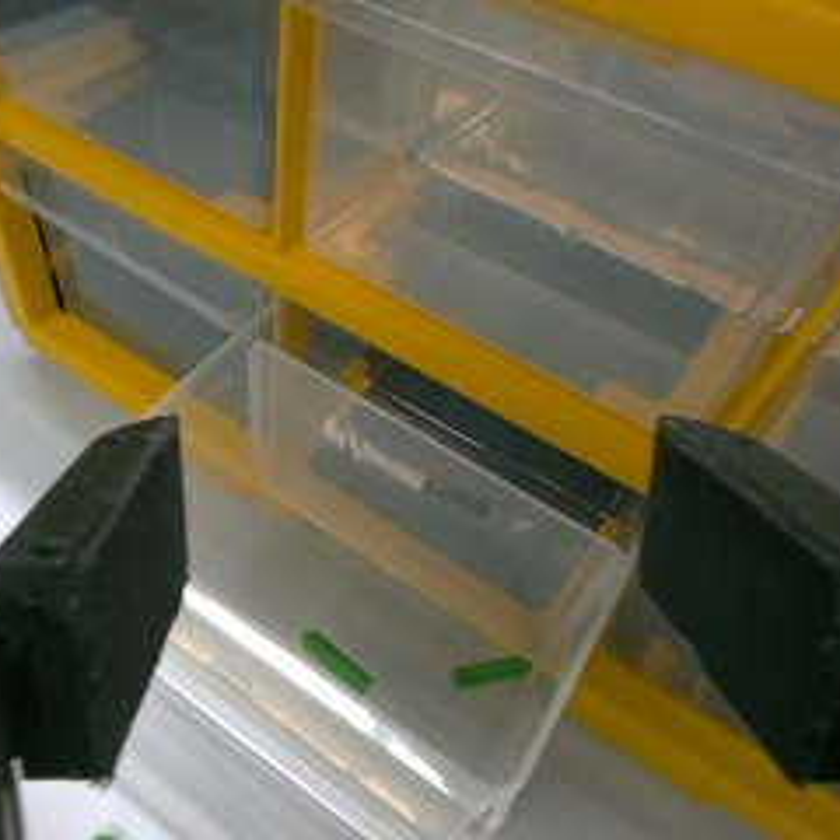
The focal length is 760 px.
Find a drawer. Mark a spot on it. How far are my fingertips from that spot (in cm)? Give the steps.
Where the fingertips would meet: at (408, 464), depth ≈ 11.2 cm
Drawer: at (600, 197), depth ≈ 14.9 cm
Forward = object depth - fingertip depth = 14.9 - 11.2 = 3.7 cm
Right of the fingertips ≈ 4.1 cm
Down from the fingertips ≈ -5.0 cm
Straight-line distance = √(forward² + right² + down²) = √(3.7² + 4.1² + (-5.0)²) = 7.4 cm
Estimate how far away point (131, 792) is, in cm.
22.9
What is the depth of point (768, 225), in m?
0.133
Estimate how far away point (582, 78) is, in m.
0.134
